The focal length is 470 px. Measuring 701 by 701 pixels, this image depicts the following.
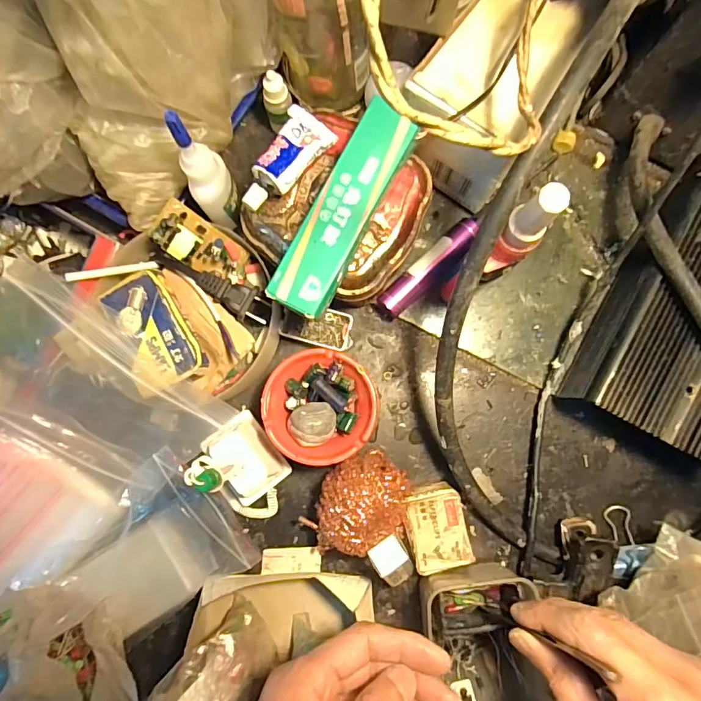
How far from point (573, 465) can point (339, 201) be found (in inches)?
10.34

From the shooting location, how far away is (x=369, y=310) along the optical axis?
373 millimetres

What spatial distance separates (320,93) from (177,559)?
0.35 m

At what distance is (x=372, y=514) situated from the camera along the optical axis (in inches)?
11.91

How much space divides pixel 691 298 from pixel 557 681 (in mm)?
235

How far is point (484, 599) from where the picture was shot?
333 millimetres

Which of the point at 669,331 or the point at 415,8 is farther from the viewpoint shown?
the point at 669,331

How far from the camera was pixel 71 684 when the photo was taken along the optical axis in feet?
0.81

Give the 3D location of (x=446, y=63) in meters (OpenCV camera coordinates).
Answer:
(0.059, -0.177, 0.289)

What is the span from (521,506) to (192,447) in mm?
254

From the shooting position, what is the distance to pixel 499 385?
366mm

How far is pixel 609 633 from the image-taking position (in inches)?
8.75

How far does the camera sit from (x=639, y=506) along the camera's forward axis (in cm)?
35.7

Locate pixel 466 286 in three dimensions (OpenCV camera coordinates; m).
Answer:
(0.065, -0.036, 0.261)

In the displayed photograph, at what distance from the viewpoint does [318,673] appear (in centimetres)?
24.4

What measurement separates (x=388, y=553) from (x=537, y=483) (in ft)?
0.41

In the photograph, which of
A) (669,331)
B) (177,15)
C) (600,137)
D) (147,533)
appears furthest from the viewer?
(600,137)

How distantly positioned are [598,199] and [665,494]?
23.5cm

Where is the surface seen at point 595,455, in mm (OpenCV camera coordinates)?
(188, 81, 360)

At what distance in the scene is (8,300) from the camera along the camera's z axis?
0.931 feet

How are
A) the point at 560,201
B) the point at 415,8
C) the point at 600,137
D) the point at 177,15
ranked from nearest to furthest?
the point at 560,201, the point at 177,15, the point at 415,8, the point at 600,137

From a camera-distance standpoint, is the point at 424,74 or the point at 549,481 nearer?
the point at 424,74

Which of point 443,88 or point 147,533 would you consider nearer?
point 443,88
